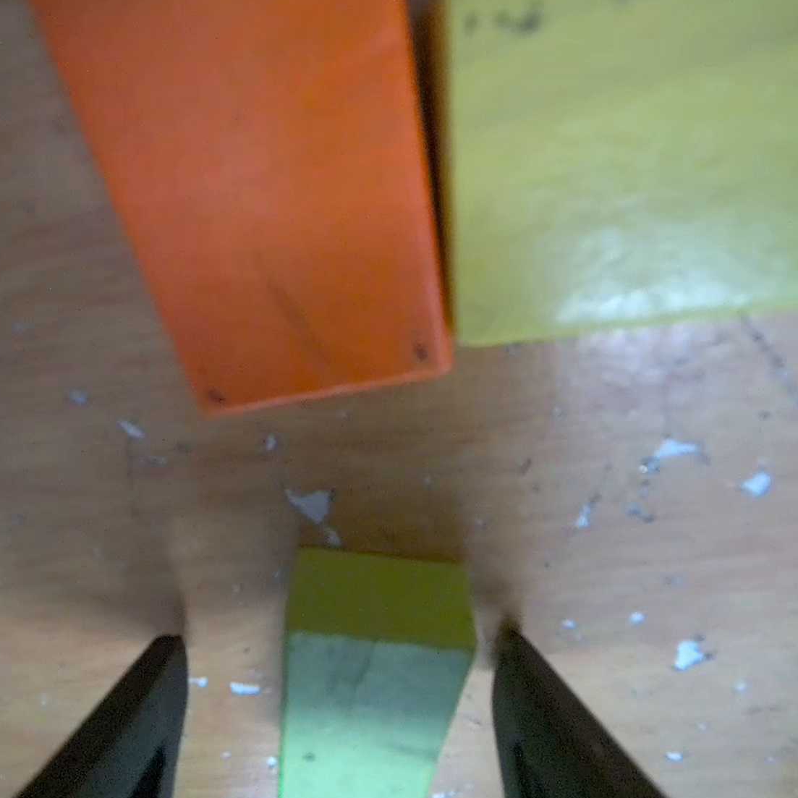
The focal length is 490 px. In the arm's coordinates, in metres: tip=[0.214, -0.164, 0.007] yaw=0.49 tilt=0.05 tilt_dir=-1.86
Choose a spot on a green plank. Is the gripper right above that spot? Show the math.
Green plank: pixel (370, 706)
Spot straight below the gripper: (330, 660)
Offset right in the image ≈ 0.007 m
Offset up in the image ≈ 0.011 m (measured in the arm's xy plane; from this camera angle, the point appears below the landing spot)
Image right, in the arm's axes = (cos(yaw), sin(yaw)) = (cos(0.49), sin(0.49)) = (0.882, 0.471)
Image up, in the arm's axes = (-sin(yaw), cos(yaw)) = (-0.471, 0.882)
Move = offset right × image right + offset up × image up = 0.007 × (0.882, 0.471) + 0.011 × (-0.471, 0.882) = (0.001, 0.013) m
Goal = tip + move = (0.214, -0.164) + (0.001, 0.013) = (0.215, -0.151) m
Distance to move = √(0.001² + 0.013²) = 0.013 m
Lined up (within 0.02 m)? 0.013 < 0.02, so yes
